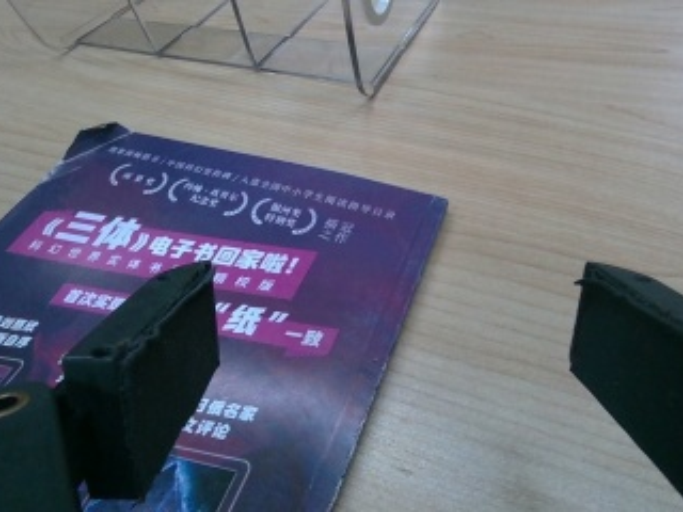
depth to the surface at <664, 109>: 21.5 cm.
the surface at <506, 421> depth (from camera): 14.0 cm.
larger camera distance the surface at <474, 24> or the surface at <511, 342>: The surface at <474, 24>.
which farther the surface at <265, 344> or the surface at <80, 385>: The surface at <265, 344>.
line length the surface at <511, 342> to the surface at <265, 344>: 8.3 cm.
